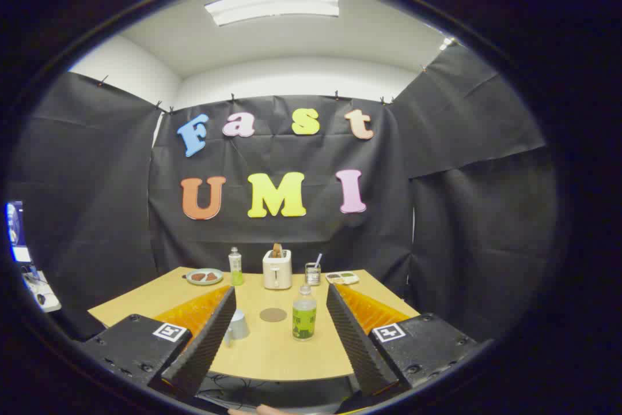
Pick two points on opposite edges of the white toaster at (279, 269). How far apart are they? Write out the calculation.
Real span ≈ 12.6 cm
Opposite edges: (262, 269), (291, 269)
Span in the image = 291 − 262 = 29 px
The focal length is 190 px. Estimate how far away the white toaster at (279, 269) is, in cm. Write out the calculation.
Distance = focal length × real span ÷ span in the image = 190 × 12.6 ÷ 29 = 82.6 cm
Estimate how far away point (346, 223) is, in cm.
105.2
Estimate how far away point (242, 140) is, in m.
1.12
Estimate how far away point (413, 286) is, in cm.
91.6
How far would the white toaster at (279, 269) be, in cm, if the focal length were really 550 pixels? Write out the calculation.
Distance = focal length × real span ÷ span in the image = 550 × 12.6 ÷ 29 = 239.0 cm
